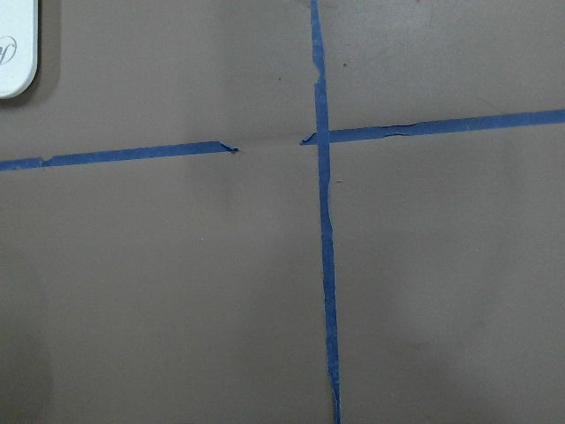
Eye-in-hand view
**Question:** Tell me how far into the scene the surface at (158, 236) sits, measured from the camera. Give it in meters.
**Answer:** 0.368 meters

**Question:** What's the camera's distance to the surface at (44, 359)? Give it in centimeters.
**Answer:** 38.9 centimeters

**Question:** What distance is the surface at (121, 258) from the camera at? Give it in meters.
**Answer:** 0.374 meters

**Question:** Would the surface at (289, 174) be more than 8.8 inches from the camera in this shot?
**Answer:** Yes

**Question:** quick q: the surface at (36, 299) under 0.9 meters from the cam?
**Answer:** Yes

